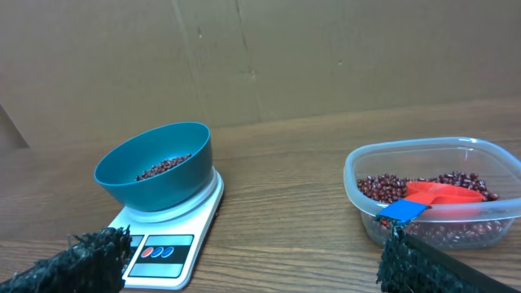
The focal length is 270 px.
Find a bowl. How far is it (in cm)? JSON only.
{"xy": [176, 139], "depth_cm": 44.9}
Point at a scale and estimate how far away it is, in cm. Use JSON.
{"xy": [168, 231], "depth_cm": 34.1}
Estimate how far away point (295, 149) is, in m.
0.501
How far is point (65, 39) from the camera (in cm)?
64.9
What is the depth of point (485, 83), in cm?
50.9
